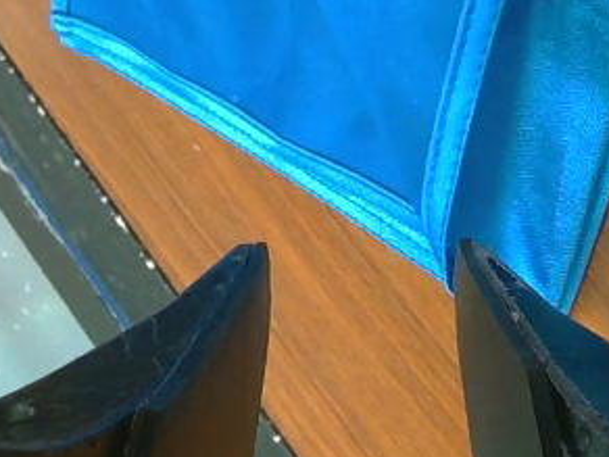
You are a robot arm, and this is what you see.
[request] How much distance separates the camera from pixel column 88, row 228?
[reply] 0.425 m
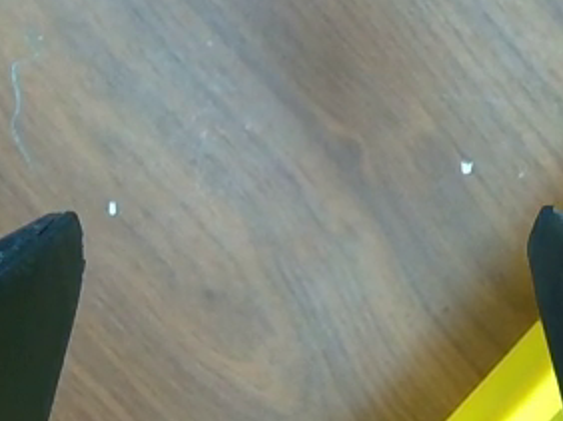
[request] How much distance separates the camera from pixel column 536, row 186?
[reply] 0.299 m
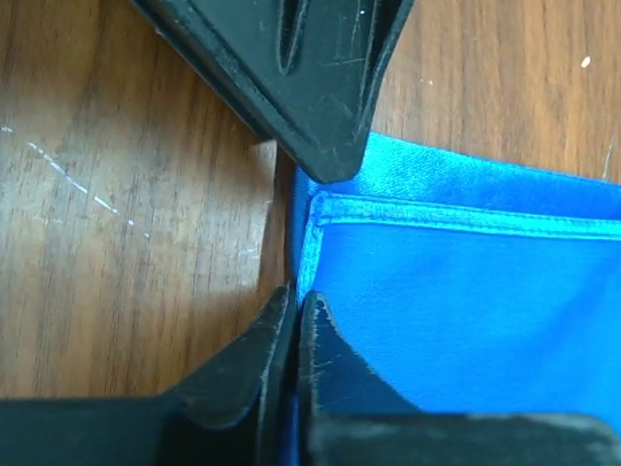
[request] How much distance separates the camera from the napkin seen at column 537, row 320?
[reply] 0.183 m
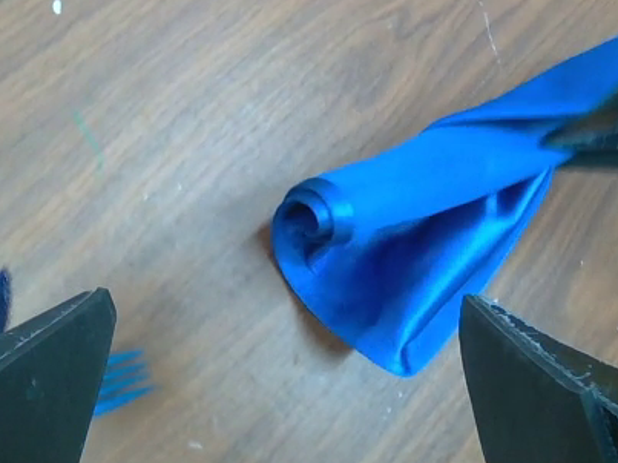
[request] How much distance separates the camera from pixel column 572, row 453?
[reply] 0.086 m
